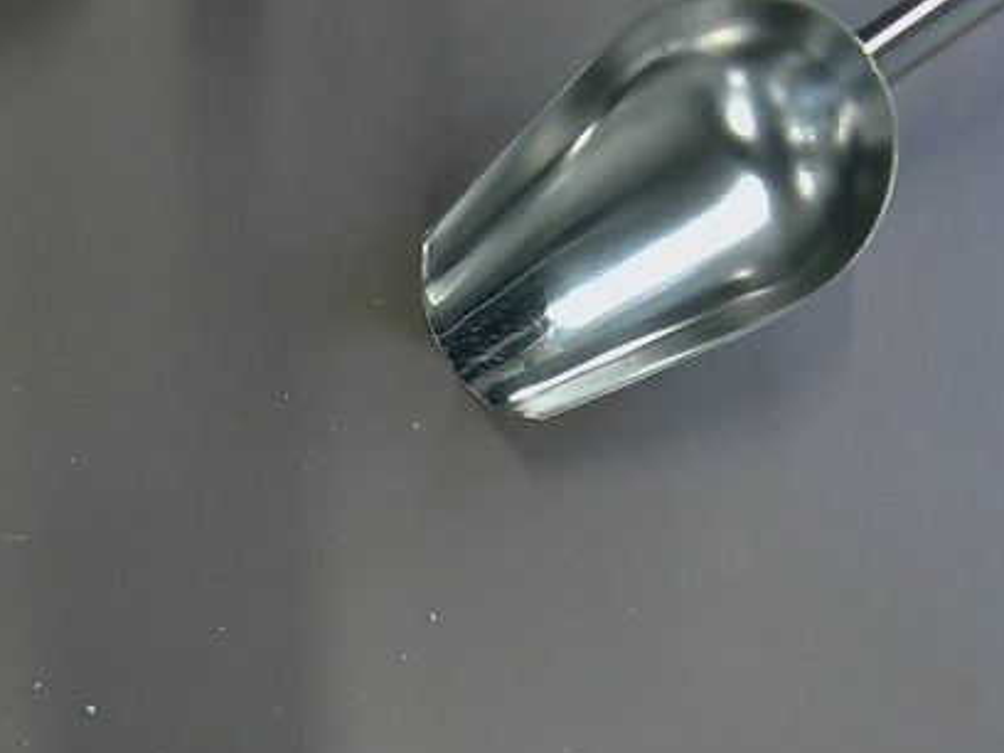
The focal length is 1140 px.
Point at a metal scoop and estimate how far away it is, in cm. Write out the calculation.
Location: (673, 190)
Endpoints: (624, 31), (852, 259)
Apparent span = √((852 − 624)² + (259 − 31)²) = 322 px
Actual span ≈ 9.5 cm
Distance = focal length × actual span / apparent span = 1140 × 9.5 / 322 = 33.6 cm
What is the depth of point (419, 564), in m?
0.375
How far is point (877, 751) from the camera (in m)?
0.368
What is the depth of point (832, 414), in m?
0.369
